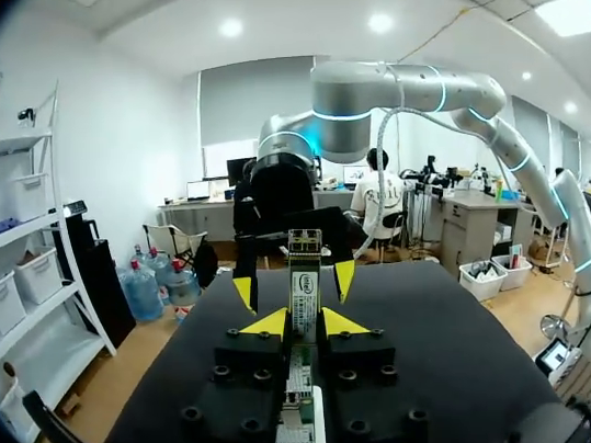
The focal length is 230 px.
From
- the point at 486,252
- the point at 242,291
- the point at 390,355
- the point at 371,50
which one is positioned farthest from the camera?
the point at 371,50

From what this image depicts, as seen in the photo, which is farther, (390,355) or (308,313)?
(308,313)

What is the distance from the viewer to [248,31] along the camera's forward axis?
1.792 metres

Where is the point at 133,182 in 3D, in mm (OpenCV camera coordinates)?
(-1697, -407, 1952)

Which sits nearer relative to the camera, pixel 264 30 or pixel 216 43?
pixel 264 30

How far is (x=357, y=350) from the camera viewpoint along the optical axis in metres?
0.075

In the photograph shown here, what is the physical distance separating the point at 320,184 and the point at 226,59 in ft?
6.991

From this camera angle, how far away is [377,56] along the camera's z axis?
8.005ft

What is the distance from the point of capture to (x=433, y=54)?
6.577ft

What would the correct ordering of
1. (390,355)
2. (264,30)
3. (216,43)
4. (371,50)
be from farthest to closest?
(371,50), (216,43), (264,30), (390,355)

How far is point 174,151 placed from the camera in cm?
273.6

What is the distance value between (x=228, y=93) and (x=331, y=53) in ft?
4.955

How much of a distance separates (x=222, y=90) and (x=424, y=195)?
2.928 meters

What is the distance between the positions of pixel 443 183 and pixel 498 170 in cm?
146.8

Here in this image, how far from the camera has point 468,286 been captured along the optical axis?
4.649 ft

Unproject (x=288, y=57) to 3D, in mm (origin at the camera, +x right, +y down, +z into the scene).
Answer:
(-110, -2221, 2556)

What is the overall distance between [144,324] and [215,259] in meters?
1.051

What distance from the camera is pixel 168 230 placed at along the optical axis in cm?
182.1

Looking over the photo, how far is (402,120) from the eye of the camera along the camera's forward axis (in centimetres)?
266.0

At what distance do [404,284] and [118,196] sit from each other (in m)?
2.355

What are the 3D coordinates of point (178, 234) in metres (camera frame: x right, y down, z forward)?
(-1.055, 0.111, 1.884)

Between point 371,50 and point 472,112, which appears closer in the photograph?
point 472,112

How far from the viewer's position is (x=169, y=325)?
1.447m
